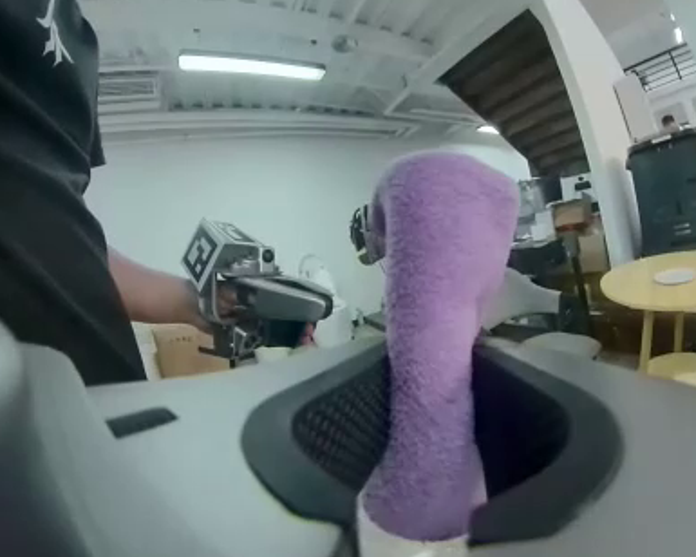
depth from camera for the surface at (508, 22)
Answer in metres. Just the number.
1.32
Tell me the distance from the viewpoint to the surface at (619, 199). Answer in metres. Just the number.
1.18
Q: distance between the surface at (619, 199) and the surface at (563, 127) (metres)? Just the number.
1.69
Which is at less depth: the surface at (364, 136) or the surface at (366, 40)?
surface at (366, 40)
